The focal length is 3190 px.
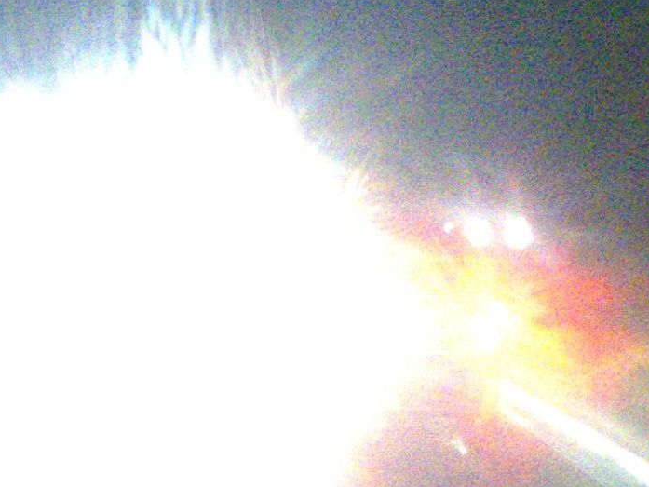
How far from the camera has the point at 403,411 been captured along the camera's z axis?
22.4 metres

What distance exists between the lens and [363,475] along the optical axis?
2224cm

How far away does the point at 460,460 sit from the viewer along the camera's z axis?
73.4ft

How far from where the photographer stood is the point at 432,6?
76.7m

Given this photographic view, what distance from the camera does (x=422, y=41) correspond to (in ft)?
252

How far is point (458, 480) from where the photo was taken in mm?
22255

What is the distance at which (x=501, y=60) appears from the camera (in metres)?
76.7

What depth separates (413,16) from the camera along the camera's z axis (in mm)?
76779

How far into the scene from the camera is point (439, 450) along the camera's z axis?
22.3 m
